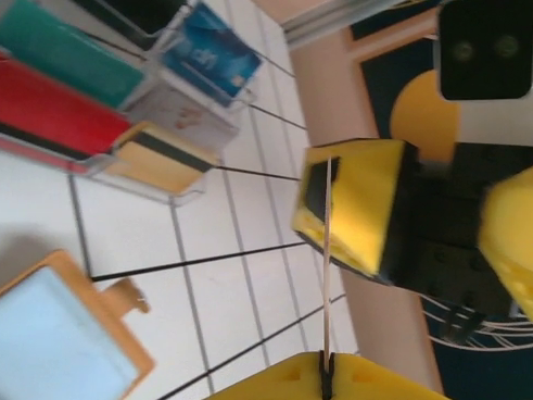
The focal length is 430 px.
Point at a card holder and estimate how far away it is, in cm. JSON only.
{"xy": [43, 42], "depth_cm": 24.1}
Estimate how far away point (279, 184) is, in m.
0.61
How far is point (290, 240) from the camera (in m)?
0.60
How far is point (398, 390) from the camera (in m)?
0.07
